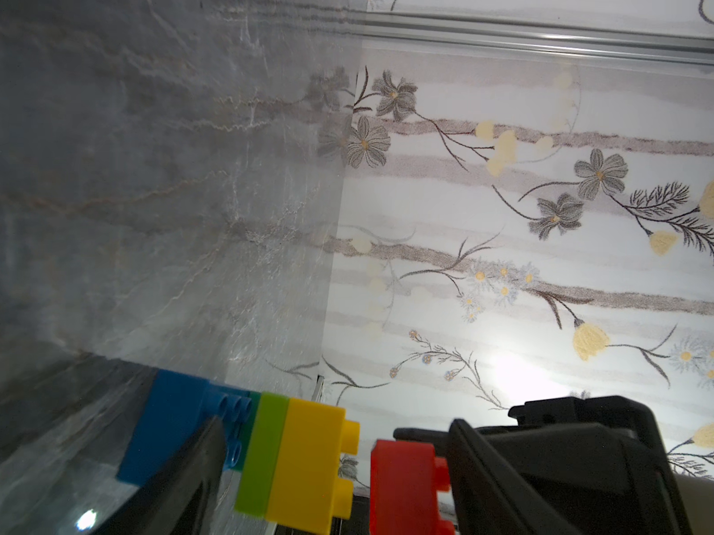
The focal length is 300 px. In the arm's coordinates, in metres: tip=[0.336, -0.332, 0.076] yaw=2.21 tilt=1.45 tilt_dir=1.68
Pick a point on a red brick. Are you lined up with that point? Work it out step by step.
Red brick: at (400, 491)
Spot straight below the gripper: (312, 430)
Gap right in the image ≈ -0.010 m, after correcting for the viewing angle (in raw pixels, the point is right of the landing spot)
Gap up in the image ≈ -0.012 m
Image right, in the arm's axes = (cos(yaw), sin(yaw)) = (cos(2.21), sin(2.21)) = (-0.597, 0.803)
Image up, in the arm's axes = (-sin(yaw), cos(yaw)) = (-0.803, -0.597)
Move = gap right × image right + gap up × image up = -0.010 × (-0.597, 0.803) + (-0.012) × (-0.803, -0.597) = (0.016, -0.001) m
New position = tip + move = (0.336, -0.332) + (0.016, -0.001) = (0.352, -0.333) m
Distance to move = √(0.016² + (-0.001)²) = 0.016 m
Lined up (within 0.02 m)? 0.016 < 0.02, so yes
